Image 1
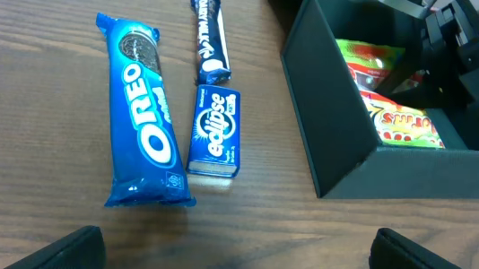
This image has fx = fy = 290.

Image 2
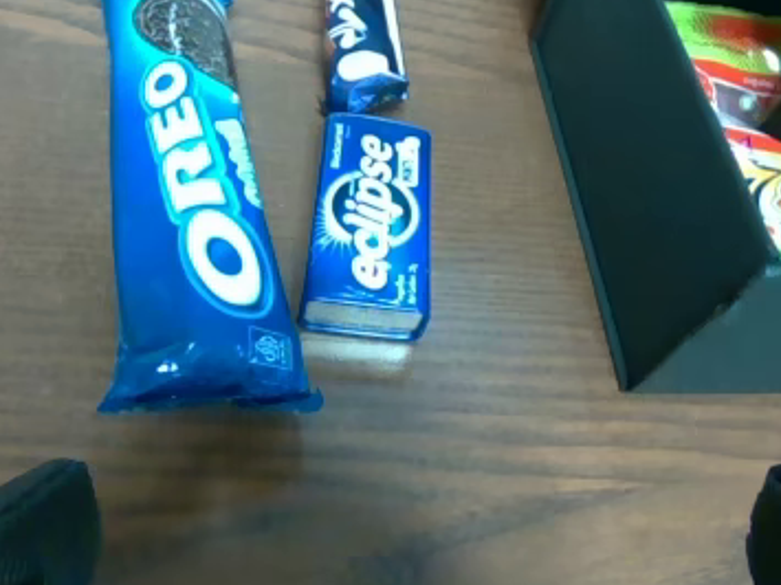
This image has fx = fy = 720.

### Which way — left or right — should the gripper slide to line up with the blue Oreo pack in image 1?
left

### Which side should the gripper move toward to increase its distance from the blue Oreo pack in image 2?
right

